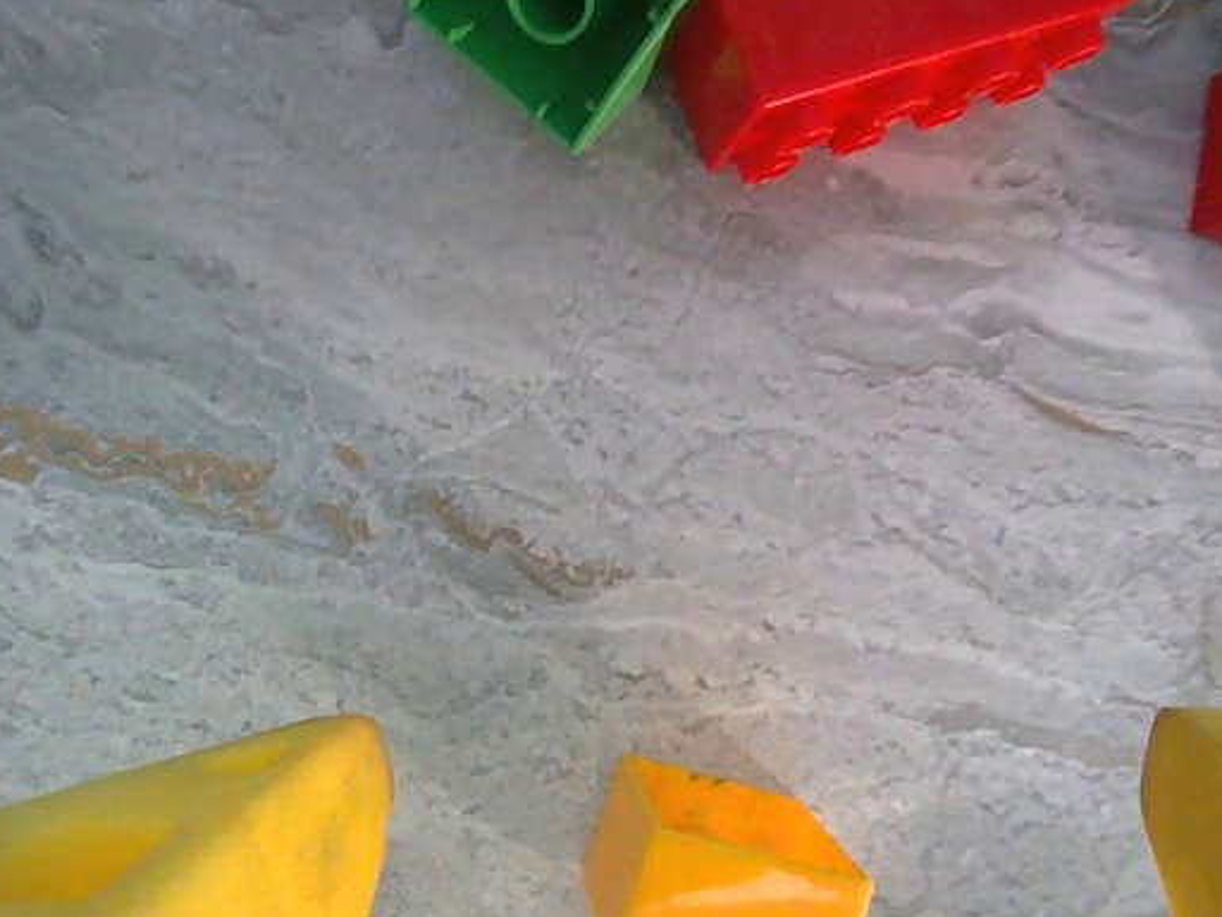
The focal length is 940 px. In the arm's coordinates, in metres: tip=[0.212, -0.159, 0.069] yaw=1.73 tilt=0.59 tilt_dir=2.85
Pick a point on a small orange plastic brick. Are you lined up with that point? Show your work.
Small orange plastic brick: at (726, 882)
Where the gripper would land: (660, 662)
Offset right in the picture ≈ 0.003 m
Offset up in the picture ≈ -0.022 m
Picture right, in the arm's axes = (cos(yaw), sin(yaw)) = (cos(1.73), sin(1.73)) = (-0.159, 0.987)
Picture up, in the arm's axes = (-sin(yaw), cos(yaw)) = (-0.987, -0.159)
Move = offset right × picture right + offset up × picture up = 0.003 × (-0.159, 0.987) + (-0.022) × (-0.987, -0.159) = (0.021, 0.006) m
New position = tip + move = (0.212, -0.159) + (0.021, 0.006) = (0.233, -0.153) m
Distance to move = √(0.021² + 0.006²) = 0.022 m
Lined up (within 0.02 m)? 0.022 ≥ 0.02, so no
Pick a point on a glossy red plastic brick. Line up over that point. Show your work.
Glossy red plastic brick: at (905, 15)
Where the gripper would land: (660, 662)
Offset right in the picture ≈ 0.027 m
Offset up in the picture ≈ 0.093 m
Picture right, in the arm's axes = (cos(yaw), sin(yaw)) = (cos(1.73), sin(1.73)) = (-0.159, 0.987)
Picture up, in the arm's axes = (-sin(yaw), cos(yaw)) = (-0.987, -0.159)
Move = offset right × picture right + offset up × picture up = 0.027 × (-0.159, 0.987) + 0.093 × (-0.987, -0.159) = (-0.096, 0.012) m
New position = tip + move = (0.212, -0.159) + (-0.096, 0.012) = (0.116, -0.147) m
Distance to move = √((-0.096)² + 0.012²) = 0.097 m
Lined up to begin with (within 0.02 m)? 0.097 ≥ 0.02, so no
